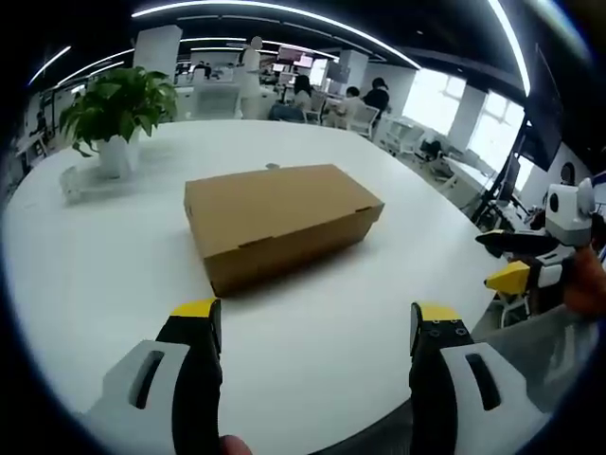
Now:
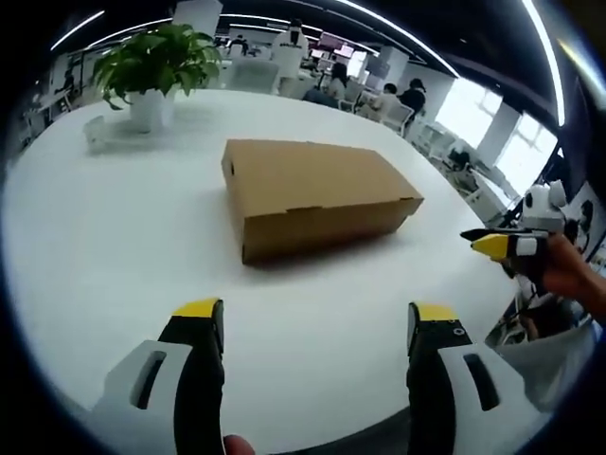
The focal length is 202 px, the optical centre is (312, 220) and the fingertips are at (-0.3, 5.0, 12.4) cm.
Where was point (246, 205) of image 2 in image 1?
[204, 246]
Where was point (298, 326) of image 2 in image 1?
[273, 347]
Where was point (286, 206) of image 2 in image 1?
[240, 241]
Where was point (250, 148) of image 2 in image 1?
[207, 187]
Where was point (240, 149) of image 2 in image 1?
[197, 190]
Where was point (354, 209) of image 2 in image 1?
[308, 231]
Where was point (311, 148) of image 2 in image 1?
[267, 175]
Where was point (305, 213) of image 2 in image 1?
[259, 244]
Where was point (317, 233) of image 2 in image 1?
[278, 259]
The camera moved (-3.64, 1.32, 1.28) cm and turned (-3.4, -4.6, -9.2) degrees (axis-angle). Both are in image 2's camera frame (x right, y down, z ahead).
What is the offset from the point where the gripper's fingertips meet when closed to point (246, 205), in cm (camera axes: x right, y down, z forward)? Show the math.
In image 1: (204, 246)
Lens distortion: too large to triangulate
Depth by eye ≈ 18.0 cm
Right of the camera ≈ -6.1 cm
Down from the camera ≈ -1.3 cm
From the fingertips = (right, down, depth) − fingertips = (-6.1, -1.3, 18.0) − (-0.3, 5.0, 12.4) = (-5.8, -6.3, 5.6) cm
Between the fingers? no
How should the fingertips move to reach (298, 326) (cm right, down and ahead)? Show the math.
In image 1: (273, 347)
Lens distortion: too large to triangulate
Depth by eye ≈ 20.0 cm
Right of the camera ≈ -1.5 cm
Down from the camera ≈ 11.7 cm
From the fingertips = (right, down, depth) − fingertips = (-1.5, 11.7, 20.0) − (-0.3, 5.0, 12.4) = (-1.2, 6.7, 7.6) cm
Between the fingers? no
